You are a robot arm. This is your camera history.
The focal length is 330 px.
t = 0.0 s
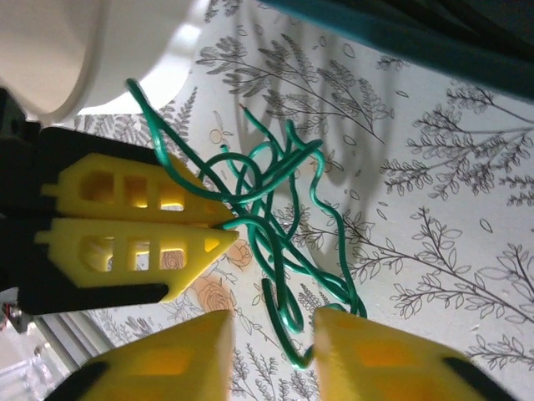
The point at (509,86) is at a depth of 5.7 centimeters.
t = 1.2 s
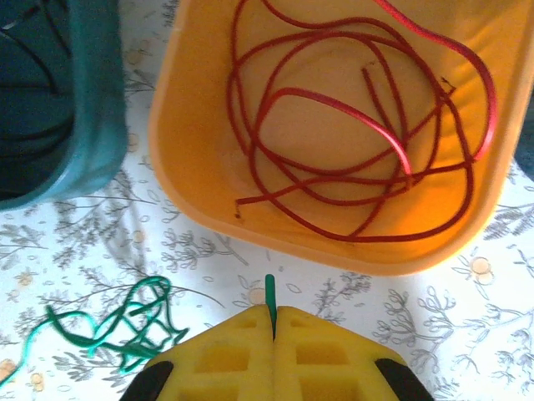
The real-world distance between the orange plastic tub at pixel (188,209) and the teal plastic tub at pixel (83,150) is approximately 6.8 centimeters.
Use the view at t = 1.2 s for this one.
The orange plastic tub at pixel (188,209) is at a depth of 15.5 centimeters.
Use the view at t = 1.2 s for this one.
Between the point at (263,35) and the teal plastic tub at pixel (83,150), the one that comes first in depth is the teal plastic tub at pixel (83,150).
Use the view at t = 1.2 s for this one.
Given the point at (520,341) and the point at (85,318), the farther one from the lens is the point at (85,318).
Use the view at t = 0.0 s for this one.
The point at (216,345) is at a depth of 7.0 centimeters.
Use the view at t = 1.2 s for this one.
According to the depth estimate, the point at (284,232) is 17.5 centimeters from the camera.
